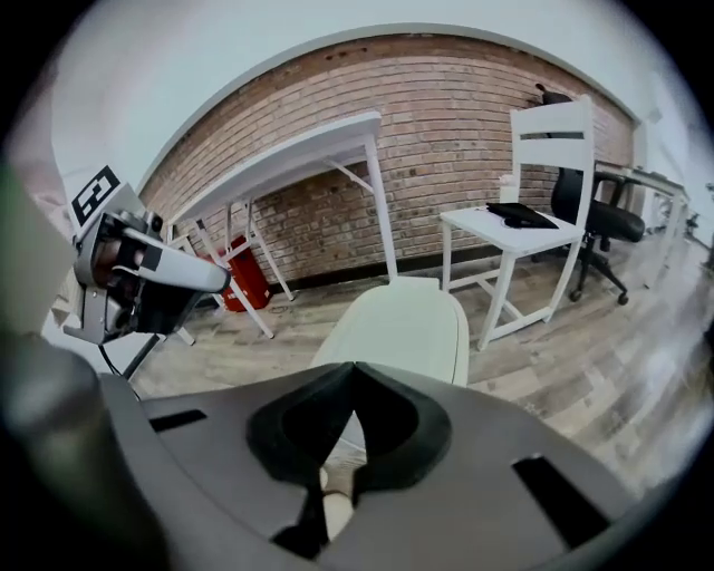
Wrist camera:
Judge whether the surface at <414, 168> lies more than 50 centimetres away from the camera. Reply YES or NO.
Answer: YES
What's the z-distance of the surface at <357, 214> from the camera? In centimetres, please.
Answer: 94.8
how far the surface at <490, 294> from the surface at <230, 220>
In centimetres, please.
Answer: 128.4
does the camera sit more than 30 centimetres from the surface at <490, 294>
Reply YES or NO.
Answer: YES
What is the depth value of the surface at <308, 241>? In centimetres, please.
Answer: 105.6
